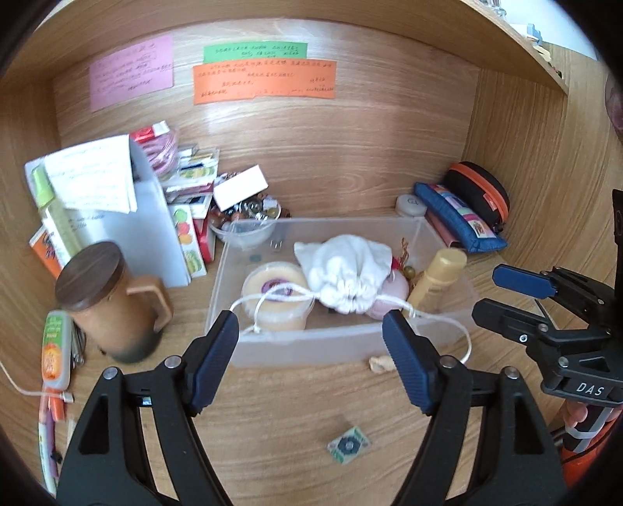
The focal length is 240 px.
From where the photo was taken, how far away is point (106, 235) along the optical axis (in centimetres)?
22.1

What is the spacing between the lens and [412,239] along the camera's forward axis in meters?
0.326

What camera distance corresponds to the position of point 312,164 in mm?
380

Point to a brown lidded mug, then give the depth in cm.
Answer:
[113, 304], 15.2 cm

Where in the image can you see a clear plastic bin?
(295, 346)

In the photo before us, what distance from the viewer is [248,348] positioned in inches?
7.18

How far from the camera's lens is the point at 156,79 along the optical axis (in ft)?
0.706

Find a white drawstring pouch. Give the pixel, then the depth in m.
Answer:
(346, 268), 0.200 m

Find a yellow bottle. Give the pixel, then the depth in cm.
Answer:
(435, 283), 20.9 cm

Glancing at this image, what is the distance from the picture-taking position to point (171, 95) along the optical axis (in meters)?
0.242

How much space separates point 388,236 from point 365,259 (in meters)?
0.125

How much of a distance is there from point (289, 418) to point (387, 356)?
0.378ft

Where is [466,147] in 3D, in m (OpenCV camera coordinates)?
(0.344, -0.232, 0.412)

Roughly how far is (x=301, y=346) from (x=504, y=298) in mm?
341

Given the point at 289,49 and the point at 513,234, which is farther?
the point at 513,234

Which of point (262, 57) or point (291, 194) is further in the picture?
point (291, 194)

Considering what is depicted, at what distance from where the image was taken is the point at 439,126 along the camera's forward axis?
37.9 centimetres

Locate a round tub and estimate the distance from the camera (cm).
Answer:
[272,292], 21.5 cm

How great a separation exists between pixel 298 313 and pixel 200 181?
0.588 ft

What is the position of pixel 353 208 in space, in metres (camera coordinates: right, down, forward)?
(0.083, -0.086, 0.456)

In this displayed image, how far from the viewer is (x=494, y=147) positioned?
0.336 meters

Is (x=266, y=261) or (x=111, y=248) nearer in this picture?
(x=111, y=248)

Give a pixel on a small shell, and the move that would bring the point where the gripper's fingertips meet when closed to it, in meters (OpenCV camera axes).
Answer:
(382,364), offset (0.071, 0.078, 0.084)
